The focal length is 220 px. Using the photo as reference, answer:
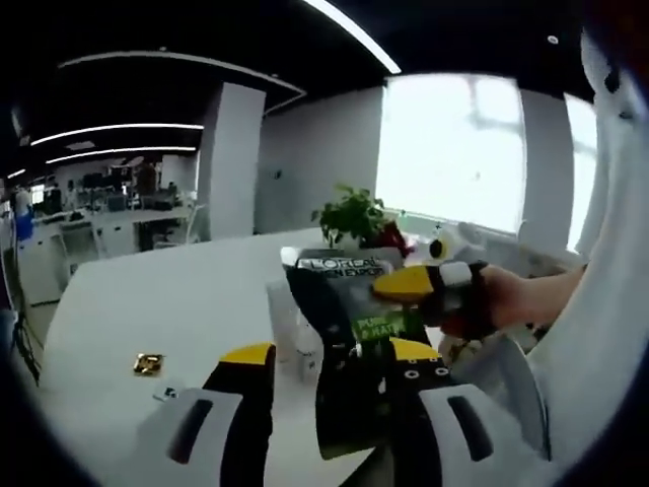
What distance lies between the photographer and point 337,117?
2671 mm

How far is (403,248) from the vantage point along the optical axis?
1.063 meters

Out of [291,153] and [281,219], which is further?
[281,219]

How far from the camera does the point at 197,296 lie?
0.543 m

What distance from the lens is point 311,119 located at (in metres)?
2.920

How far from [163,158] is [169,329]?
500.4 cm

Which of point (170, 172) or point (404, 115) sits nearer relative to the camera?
point (404, 115)

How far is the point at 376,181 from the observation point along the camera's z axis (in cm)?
252.6

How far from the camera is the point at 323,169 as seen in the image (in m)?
2.929

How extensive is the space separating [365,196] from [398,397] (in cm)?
112.3

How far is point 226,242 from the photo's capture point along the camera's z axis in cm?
112.6

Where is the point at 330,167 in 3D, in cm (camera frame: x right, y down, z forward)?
(1.3, -105.0, 286.9)

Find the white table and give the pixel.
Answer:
(142, 304)

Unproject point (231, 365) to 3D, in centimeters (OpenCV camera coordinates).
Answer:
(-4.3, 5.4, 7.6)

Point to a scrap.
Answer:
(167, 390)

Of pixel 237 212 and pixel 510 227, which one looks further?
pixel 237 212

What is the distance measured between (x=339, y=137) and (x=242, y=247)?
2279 mm

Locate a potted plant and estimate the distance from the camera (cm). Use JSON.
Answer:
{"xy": [355, 211], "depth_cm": 102.4}

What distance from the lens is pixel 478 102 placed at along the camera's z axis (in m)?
1.561

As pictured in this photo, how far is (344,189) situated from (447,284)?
1.023 m
